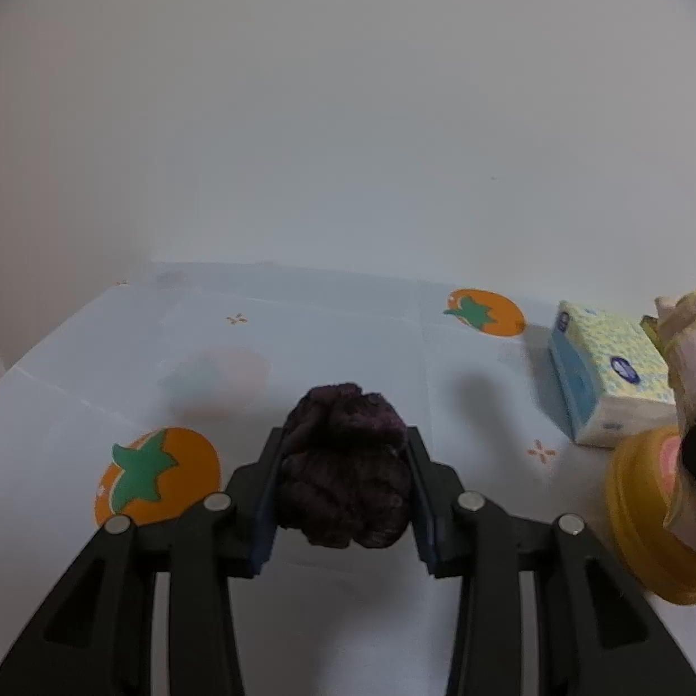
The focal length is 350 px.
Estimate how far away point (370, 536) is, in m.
0.079
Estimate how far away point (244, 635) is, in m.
0.117
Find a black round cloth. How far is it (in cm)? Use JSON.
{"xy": [342, 487], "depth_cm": 8.3}
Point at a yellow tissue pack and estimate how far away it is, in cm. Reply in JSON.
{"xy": [613, 373], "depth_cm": 17.7}
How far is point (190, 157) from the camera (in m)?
0.339
